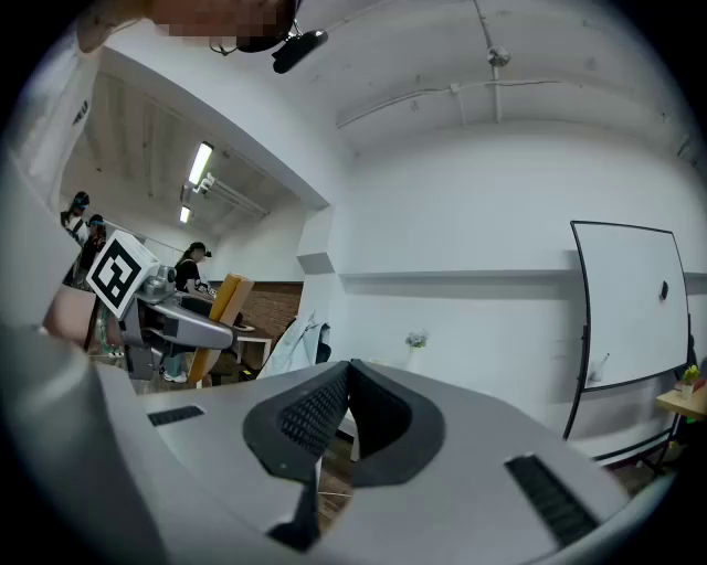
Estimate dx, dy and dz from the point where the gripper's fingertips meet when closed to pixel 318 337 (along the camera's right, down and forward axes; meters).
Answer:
(-0.209, 0.300, 0.865)

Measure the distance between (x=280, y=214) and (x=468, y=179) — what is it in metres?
2.771

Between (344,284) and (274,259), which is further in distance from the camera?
(274,259)

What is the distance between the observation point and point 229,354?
95.54 inches

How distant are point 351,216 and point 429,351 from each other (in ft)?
4.555

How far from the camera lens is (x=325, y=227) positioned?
150.1cm

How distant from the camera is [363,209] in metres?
1.571

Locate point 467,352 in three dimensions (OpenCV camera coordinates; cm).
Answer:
(75.1, 48.7, 92.8)

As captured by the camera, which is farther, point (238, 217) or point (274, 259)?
point (238, 217)

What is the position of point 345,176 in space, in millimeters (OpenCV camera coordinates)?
(-108, -1228, 1798)

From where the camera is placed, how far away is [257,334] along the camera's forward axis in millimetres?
1689

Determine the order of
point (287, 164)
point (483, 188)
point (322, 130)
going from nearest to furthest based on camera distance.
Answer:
1. point (483, 188)
2. point (287, 164)
3. point (322, 130)

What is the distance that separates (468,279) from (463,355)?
53.0 cm

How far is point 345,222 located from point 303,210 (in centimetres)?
104.5

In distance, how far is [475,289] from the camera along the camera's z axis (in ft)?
3.338

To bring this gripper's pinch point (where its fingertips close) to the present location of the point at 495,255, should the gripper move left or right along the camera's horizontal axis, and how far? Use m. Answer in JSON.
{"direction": "right", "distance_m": 0.896}

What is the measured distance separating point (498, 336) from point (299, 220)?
2517 mm

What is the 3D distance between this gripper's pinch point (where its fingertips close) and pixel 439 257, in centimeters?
114.1

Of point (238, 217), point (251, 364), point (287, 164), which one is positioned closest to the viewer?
point (287, 164)

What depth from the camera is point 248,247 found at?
120.69 inches

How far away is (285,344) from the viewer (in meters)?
1.007

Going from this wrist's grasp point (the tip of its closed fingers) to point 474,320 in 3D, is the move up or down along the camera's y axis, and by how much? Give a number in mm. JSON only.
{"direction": "down", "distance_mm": 227}

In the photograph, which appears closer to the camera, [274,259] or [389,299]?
[389,299]

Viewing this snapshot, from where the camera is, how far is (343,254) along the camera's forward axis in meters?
1.537

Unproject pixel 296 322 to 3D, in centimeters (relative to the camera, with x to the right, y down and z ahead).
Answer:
(-40.1, 30.4, 110.7)

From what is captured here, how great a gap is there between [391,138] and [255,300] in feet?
10.115

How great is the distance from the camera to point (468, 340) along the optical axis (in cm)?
94.9
